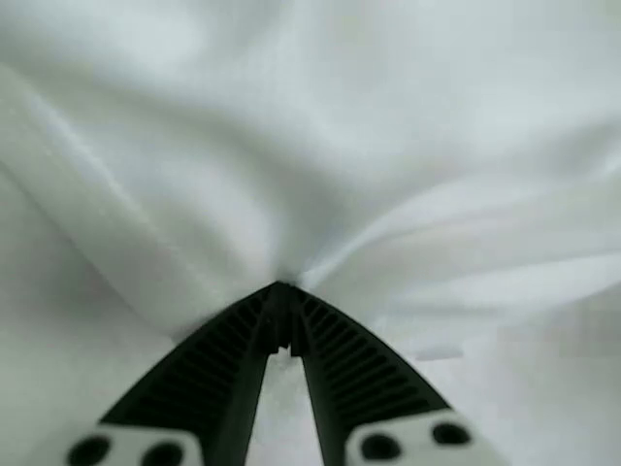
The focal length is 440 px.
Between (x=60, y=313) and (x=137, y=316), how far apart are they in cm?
2.1

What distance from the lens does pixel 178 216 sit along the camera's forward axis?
0.14m

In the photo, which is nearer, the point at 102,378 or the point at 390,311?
the point at 102,378

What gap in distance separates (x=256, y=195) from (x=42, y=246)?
0.06 m

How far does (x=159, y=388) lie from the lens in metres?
0.10

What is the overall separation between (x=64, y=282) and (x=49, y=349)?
22 mm

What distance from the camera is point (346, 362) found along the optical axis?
0.360ft

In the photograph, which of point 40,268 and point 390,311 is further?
point 390,311

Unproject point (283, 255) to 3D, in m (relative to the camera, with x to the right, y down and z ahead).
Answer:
(-0.009, 0.008, 0.152)

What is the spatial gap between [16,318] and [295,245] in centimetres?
8.2

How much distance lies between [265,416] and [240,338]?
0.04 m

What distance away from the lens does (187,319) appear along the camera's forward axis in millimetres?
145

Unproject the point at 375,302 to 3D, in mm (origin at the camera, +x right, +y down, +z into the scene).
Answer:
(24, 25, 159)

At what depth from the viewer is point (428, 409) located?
9.6 cm

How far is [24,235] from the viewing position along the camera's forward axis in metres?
0.11

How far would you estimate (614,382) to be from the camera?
139 millimetres

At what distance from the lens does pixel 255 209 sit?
14.5 cm

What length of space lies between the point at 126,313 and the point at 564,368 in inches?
5.21

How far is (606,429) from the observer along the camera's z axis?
5.90 inches

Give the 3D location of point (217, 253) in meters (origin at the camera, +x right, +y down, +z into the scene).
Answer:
(-0.031, 0.007, 0.146)

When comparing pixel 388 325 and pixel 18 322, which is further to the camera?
pixel 388 325
